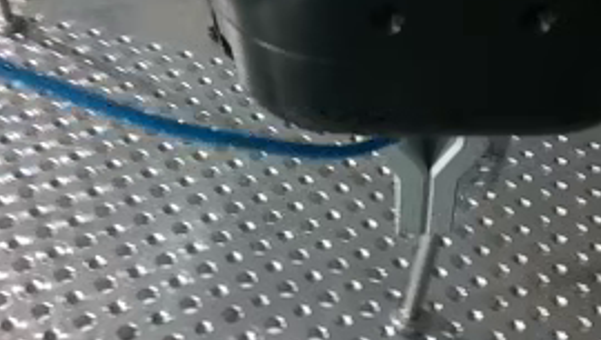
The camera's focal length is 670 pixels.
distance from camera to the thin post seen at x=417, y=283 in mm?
285 millimeters
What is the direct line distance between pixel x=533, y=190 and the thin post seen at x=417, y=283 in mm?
125 millimeters
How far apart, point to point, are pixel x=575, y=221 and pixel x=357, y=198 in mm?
120 millimeters
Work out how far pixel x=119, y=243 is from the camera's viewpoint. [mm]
340 millimeters
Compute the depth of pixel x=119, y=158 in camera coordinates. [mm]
377 millimeters
